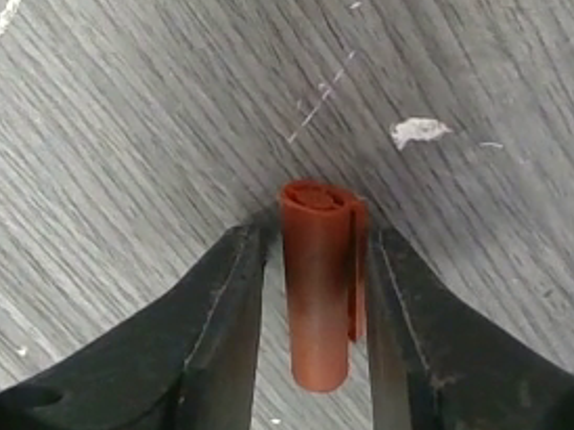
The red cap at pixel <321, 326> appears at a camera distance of 15.0 centimeters.
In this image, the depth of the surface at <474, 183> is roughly 14.4 centimeters.
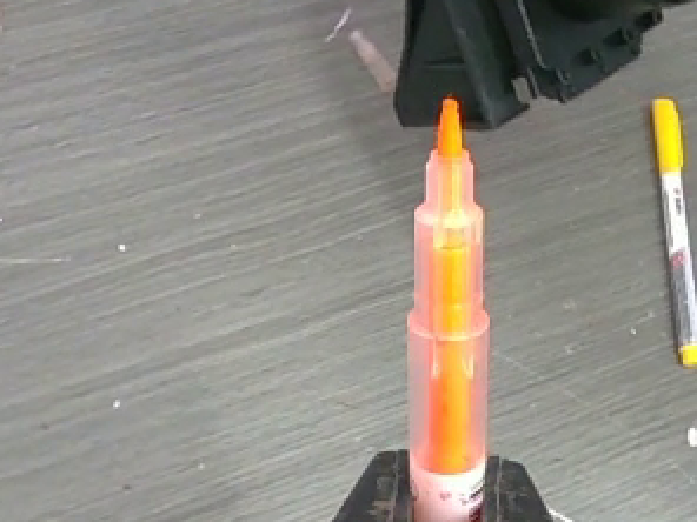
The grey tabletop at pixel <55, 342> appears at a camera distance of 41.4 centimeters.
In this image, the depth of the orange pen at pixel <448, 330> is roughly 10.8 centimeters.
